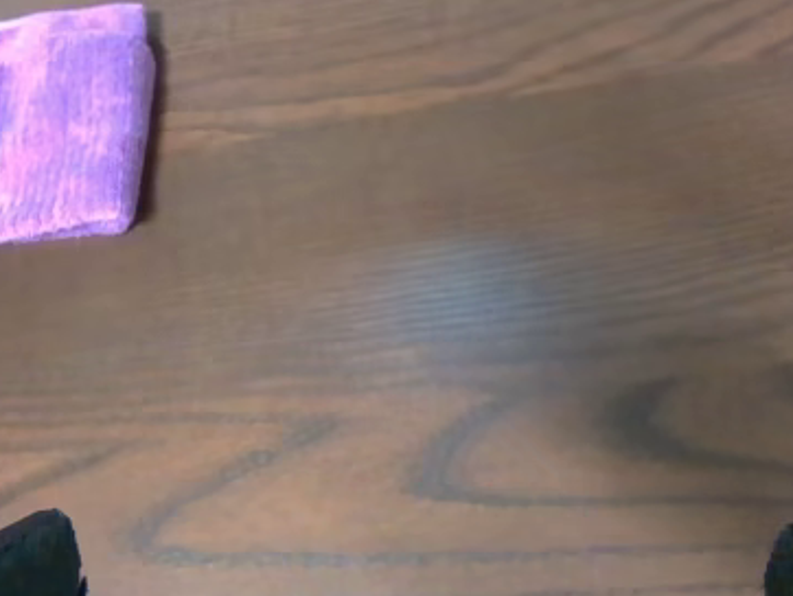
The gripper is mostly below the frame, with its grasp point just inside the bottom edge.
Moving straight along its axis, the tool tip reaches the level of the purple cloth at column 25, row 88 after 36.4 cm.
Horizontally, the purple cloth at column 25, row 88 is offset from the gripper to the left.
